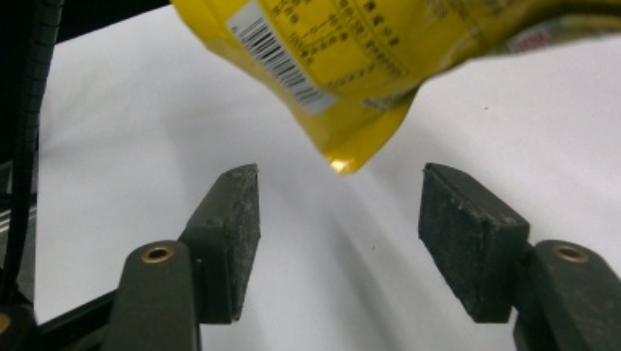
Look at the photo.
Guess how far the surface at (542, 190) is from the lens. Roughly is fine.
16 centimeters
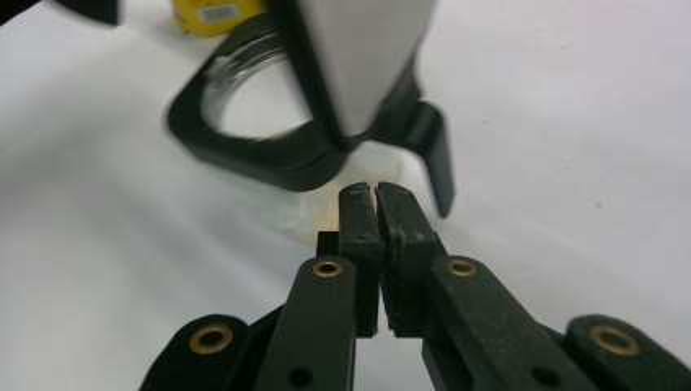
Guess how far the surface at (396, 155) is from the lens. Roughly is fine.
20 centimeters
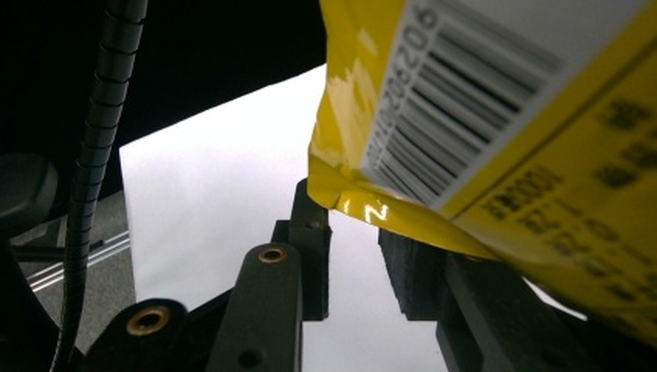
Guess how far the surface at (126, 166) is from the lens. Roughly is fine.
34 centimeters
